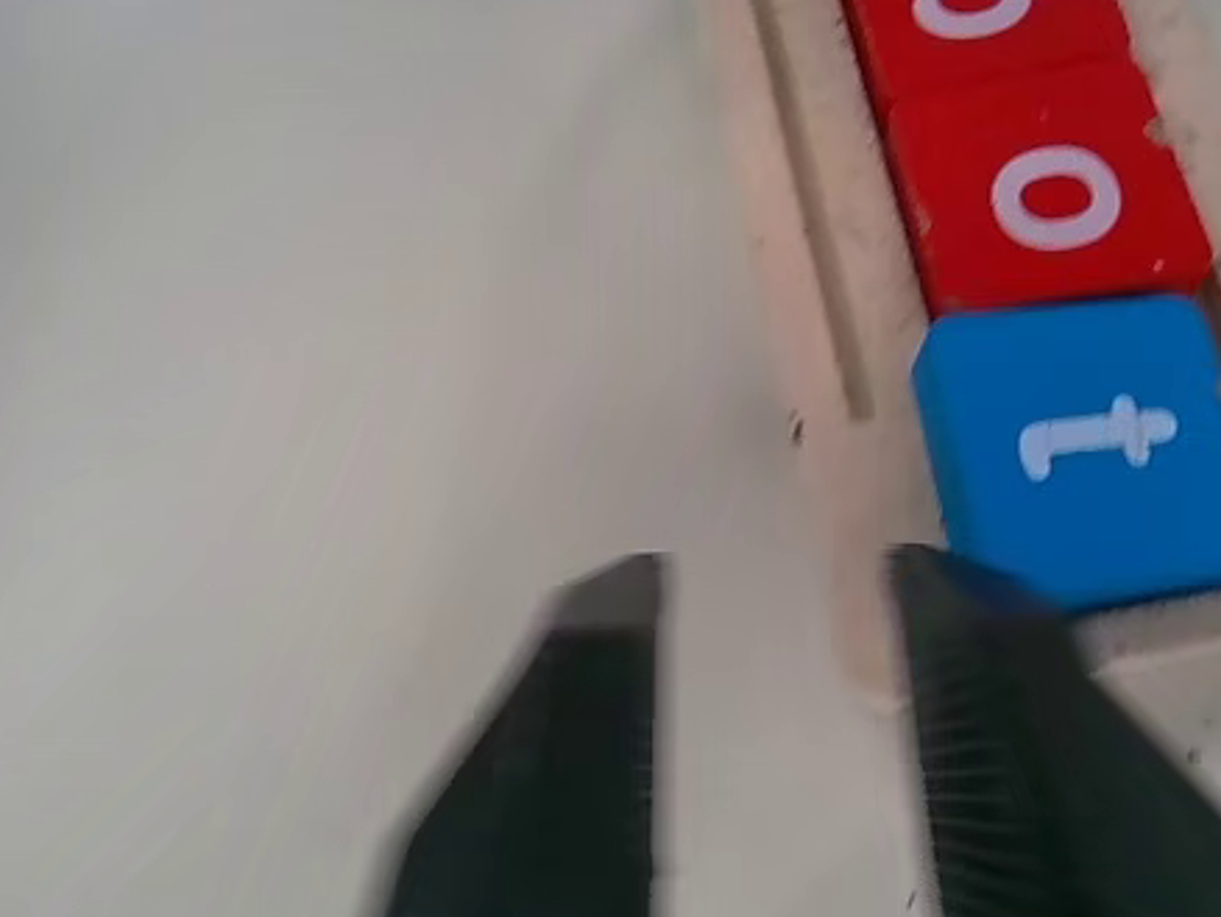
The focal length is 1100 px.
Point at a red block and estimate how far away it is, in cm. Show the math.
Position in the image: (1041, 188)
Opposite edges: (910, 221), (1181, 170)
Size in the image = sqrt((1181 - 910)^2 + (221 - 170)^2) = 276 px
Real size: about 3.0 cm
Depth = focal length * real size / size in the image = 1100 * 3.0 / 276 = 12.0 cm
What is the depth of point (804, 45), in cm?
13.5
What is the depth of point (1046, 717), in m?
0.07
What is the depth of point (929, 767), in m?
0.09
